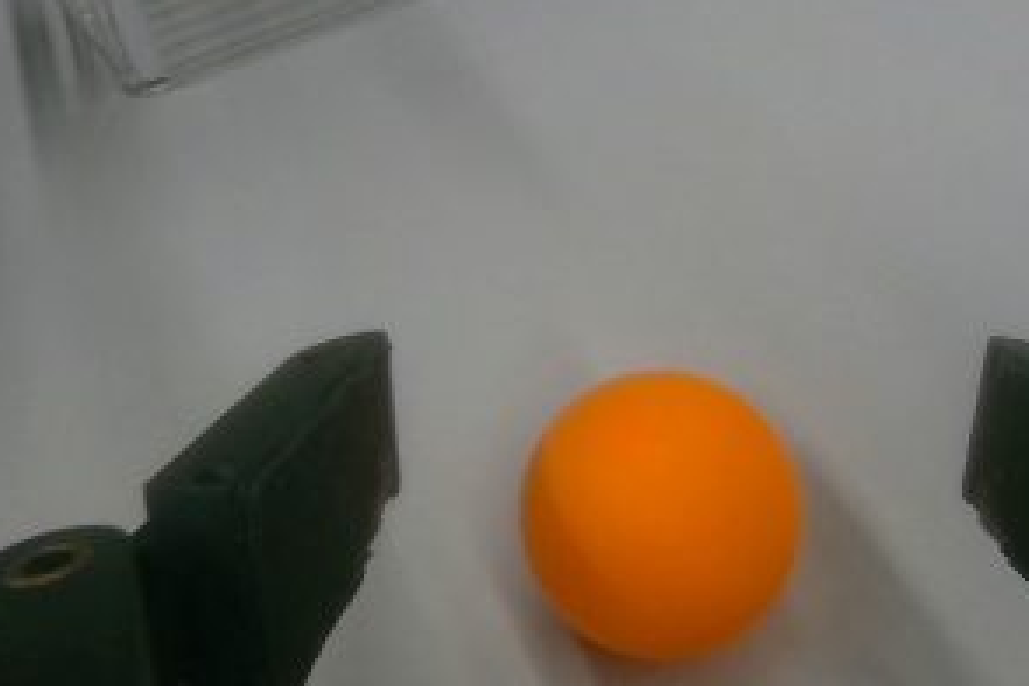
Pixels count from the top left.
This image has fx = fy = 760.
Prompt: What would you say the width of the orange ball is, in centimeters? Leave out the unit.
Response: 3.8

